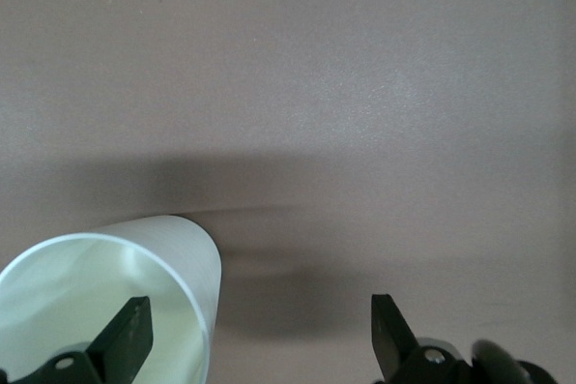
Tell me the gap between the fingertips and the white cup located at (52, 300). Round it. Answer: 8 cm.
